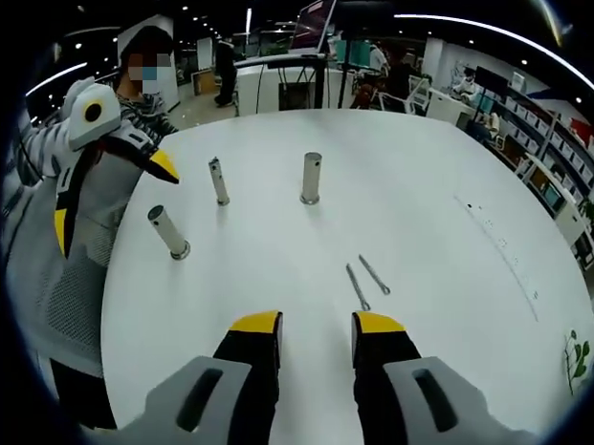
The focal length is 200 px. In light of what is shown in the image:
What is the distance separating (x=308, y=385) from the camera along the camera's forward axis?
122mm

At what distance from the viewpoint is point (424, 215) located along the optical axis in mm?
251

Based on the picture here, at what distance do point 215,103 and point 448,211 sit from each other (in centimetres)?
424.2

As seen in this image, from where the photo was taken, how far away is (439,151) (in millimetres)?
415

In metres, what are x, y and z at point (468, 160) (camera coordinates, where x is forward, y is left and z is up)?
(0.409, -0.490, 0.181)

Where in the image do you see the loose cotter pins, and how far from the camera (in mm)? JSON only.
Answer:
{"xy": [373, 274], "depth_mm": 190}

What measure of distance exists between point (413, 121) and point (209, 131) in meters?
0.660

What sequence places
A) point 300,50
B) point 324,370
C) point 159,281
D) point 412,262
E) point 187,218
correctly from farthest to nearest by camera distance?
1. point 300,50
2. point 187,218
3. point 412,262
4. point 159,281
5. point 324,370

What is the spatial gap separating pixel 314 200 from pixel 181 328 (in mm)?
211

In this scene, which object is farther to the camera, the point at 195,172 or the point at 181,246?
the point at 195,172

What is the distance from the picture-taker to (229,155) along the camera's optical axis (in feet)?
1.139

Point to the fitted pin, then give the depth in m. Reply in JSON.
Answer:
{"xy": [219, 182], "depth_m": 0.231}

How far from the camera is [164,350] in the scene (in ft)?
0.424

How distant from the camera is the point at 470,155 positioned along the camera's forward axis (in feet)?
1.465

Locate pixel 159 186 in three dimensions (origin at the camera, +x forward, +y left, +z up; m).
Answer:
(0.290, 0.240, 0.062)

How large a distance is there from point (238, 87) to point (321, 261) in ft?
6.675

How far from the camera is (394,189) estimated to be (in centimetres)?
28.8

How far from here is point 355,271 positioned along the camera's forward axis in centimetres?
19.4

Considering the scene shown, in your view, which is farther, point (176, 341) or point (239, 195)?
point (239, 195)
